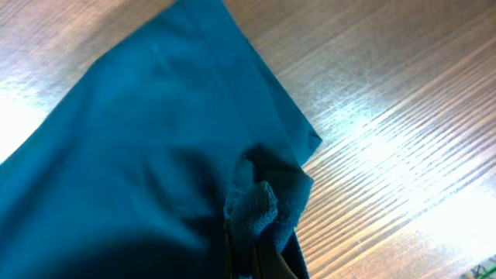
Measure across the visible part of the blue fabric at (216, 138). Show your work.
True size ≈ 21.2 cm
Edge pixels: (27, 139), (319, 138)
Apparent size = sqrt((319 - 27)^2 + (139 - 138)^2) = 292 px
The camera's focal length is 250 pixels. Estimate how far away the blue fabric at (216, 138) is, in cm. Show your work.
Depth = focal length * true size / apparent size = 250 * 21.2 / 292 = 18.2 cm
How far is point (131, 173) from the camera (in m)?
0.188
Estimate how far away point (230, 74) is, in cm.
17.5
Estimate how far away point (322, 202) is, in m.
0.236
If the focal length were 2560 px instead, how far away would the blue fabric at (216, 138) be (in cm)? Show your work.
Depth = focal length * true size / apparent size = 2560 * 21.2 / 292 = 185.9 cm
